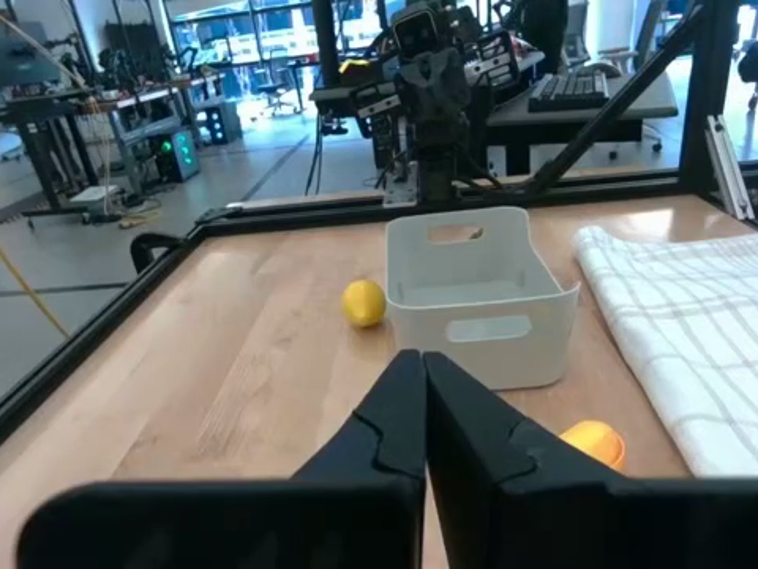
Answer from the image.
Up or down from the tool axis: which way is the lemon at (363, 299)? Move the gripper down.
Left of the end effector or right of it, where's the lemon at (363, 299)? The answer is left.
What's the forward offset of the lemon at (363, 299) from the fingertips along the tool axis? Approximately 0.347 meters.
